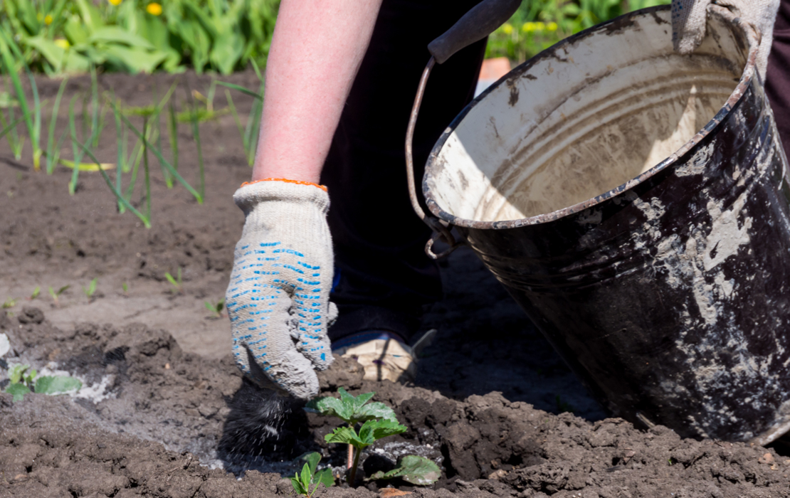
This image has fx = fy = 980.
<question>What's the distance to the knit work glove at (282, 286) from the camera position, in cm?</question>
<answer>About 82.8 centimetres.</answer>
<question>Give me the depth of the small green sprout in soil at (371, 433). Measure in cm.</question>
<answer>About 82.8 centimetres.</answer>
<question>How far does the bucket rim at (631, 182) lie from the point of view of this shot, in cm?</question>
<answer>About 73.7 centimetres.</answer>
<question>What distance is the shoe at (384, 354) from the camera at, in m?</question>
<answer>About 1.064 metres.</answer>
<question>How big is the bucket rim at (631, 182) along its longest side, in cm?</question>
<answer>About 28.7 centimetres.</answer>
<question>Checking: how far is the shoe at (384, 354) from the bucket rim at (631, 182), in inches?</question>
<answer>About 16.2 inches.</answer>
